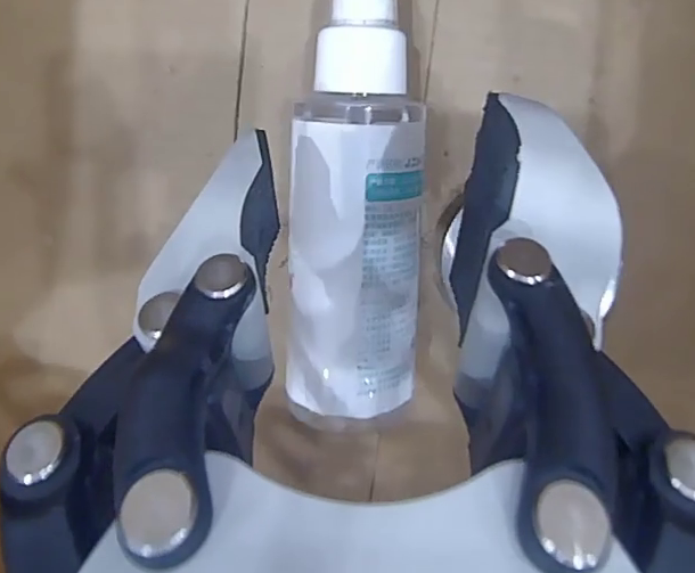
Operator: how far the spot at pixel x=408, y=539 from the spot at pixel x=178, y=426
Give it in inches.
Robot: About 1.2 in, straight-line.
Operator: how far the spot at pixel x=14, y=158 from the spot at pixel x=407, y=357
Give it in inches.
Robot: About 5.8 in, straight-line.
Operator: how far the spot at pixel x=536, y=285 from the spot at pixel x=688, y=268
Give it in inches.
Robot: About 4.8 in, straight-line.
Operator: Please tell me the depth of the spot at pixel x=407, y=357 as seen from the camera. Give it in inches.
Robot: Roughly 6.5 in.
Operator: If you measured from the camera, would the spot at pixel x=246, y=198 or the spot at pixel x=14, y=158 be closer?
Robot: The spot at pixel x=246, y=198 is nearer the lens.
Operator: How much distance separates the camera from the spot at pixel x=536, y=285, in inches?
Robot: About 3.3 in from the camera.
